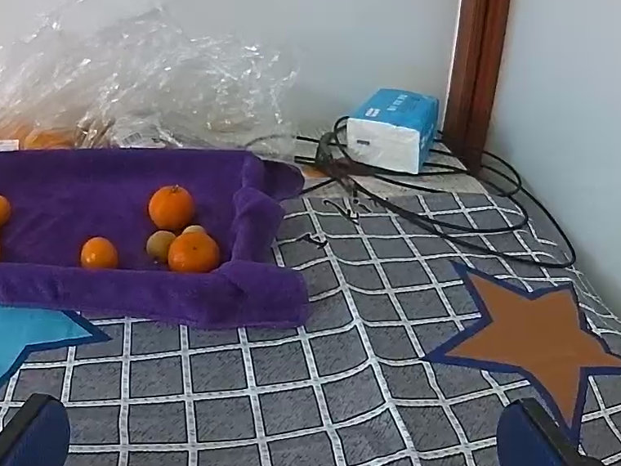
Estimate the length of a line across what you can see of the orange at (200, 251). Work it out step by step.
Real span ~ 4.0 cm
Edge pixels: (169, 250), (220, 252)
Span in pixels = sqrt((220 - 169)**2 + (252 - 250)**2) = 51 px
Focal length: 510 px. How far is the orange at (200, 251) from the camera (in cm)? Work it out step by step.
Depth = focal length * real span / span in pixels = 510 * 4.0 / 51 = 40.0 cm
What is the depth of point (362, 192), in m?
0.537
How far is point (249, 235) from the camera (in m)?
0.408
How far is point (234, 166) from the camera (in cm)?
51.2
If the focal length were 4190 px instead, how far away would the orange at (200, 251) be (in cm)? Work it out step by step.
Depth = focal length * real span / span in pixels = 4190 * 4.0 / 51 = 328.6 cm
